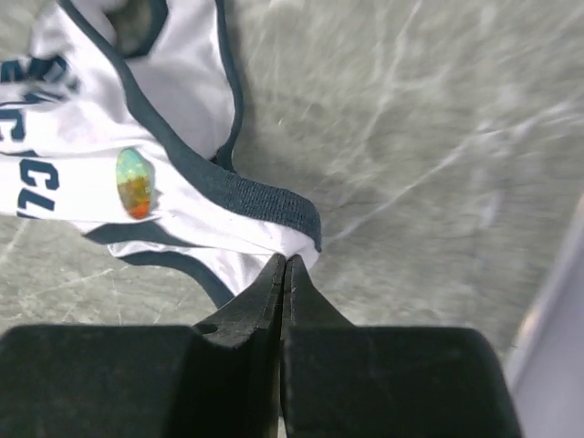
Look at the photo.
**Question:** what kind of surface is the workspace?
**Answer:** grey marble-look surface with pale veins

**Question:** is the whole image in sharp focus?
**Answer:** No, it looks soft and blurry in places, especially toward the right side.

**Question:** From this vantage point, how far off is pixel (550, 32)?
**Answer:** 24 centimeters

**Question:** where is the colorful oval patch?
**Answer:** It's on the white fabric, next to the dark lettering.

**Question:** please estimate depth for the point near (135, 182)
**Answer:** 24 centimeters

